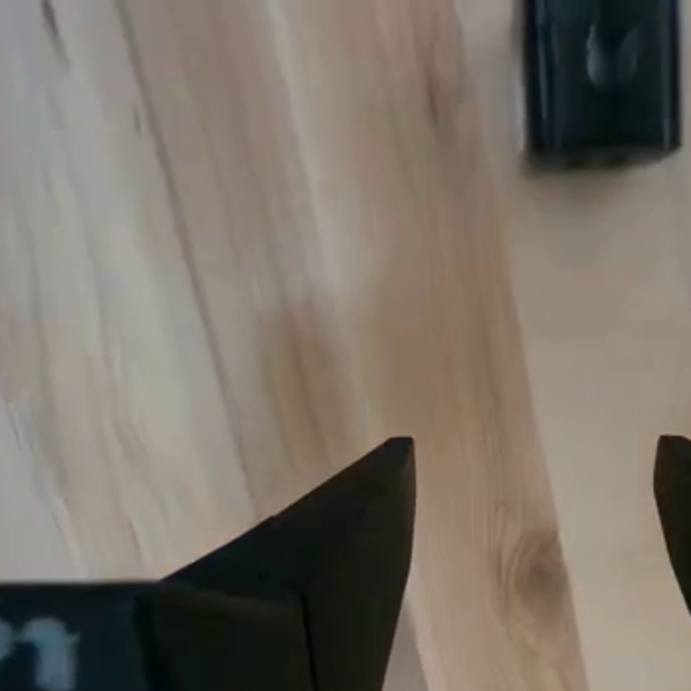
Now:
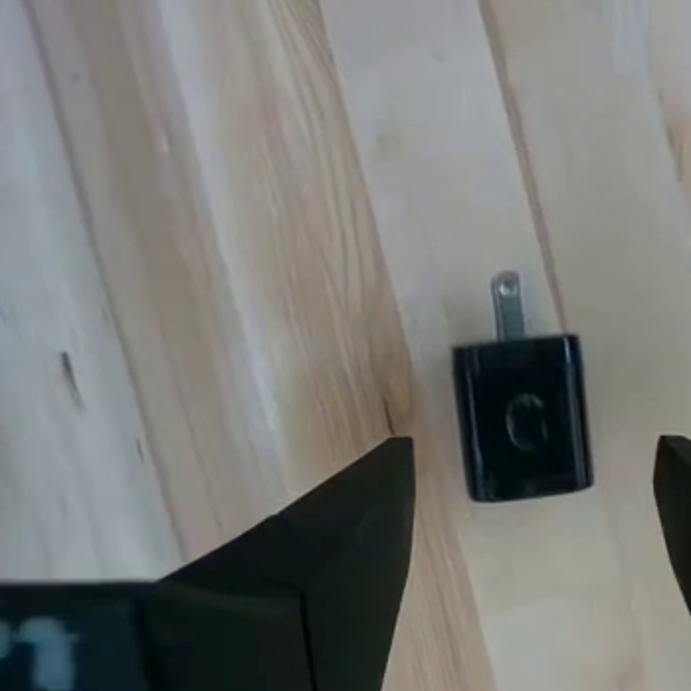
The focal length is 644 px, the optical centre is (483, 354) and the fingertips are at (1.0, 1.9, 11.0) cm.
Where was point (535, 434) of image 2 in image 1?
[621, 64]
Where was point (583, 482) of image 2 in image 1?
[668, 143]
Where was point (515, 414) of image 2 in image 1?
[599, 37]
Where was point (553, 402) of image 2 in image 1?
[644, 32]
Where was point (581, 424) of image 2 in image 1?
[671, 71]
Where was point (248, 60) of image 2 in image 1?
out of view
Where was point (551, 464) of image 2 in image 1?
[636, 103]
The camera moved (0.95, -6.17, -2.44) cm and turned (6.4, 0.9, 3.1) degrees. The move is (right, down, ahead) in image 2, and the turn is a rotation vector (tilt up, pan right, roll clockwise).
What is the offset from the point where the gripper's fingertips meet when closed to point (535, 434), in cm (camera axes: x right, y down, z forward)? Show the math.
Match in image 1: (621, 64)
Lens distortion: small
With the camera's turn undone = (621, 64) rotated by (-6.4, -0.9, -3.1) degrees = (592, 141)
Shift in y = 141 - 434 = -293 px
Pixels from centre = 141 - 354 = -213 px
Depth = (focal length · move down - pixels from centre · move ahead) / shift = (644 · (-6.17) - (-213) · (-2.44)) / (-293) = (-3973.48 - 519.72) / (-293) = -4493.2 / (-293) = 15.3 cm
Right of the camera = (x - centre x) · depth / focal length = (535 - 483) · 15.3 / 644 = 1.2 cm
Down from the camera = (y - centre y) · depth / focal length = (434 - 354) · 15.3 / 644 = 1.9 cm
From the fingertips = (right, down, depth) - fingertips = (1.2, 1.9, 15.3) - (1.0, 1.9, 11.0) = (0.2, 0.0, 4.3) cm
Between the fingers? no
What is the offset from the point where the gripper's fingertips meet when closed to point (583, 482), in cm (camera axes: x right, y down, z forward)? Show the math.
Match in image 1: (668, 143)
Lens distortion: small
With the camera's turn undone = (668, 143) rotated by (-6.4, -0.9, -3.1) degrees = (642, 212)
Shift in y = 212 - 482 = -270 px
Pixels from centre = 212 - 354 = -142 px
Depth = (focal length · move down - pixels from centre · move ahead) / shift = (644 · (-6.17) - (-142) · (-2.44)) / (-270) = (-3973.48 - 346.48) / (-270) = -4319.96 / (-270) = 16.0 cm
Right of the camera = (x - centre x) · depth / focal length = (583 - 483) · 16.0 / 644 = 2.5 cm
Down from the camera = (y - centre y) · depth / focal length = (482 - 354) · 16.0 / 644 = 3.2 cm
From the fingertips = (right, down, depth) - fingertips = (2.5, 3.2, 16.0) - (1.0, 1.9, 11.0) = (1.5, 1.3, 5.0) cm
Between the fingers? no
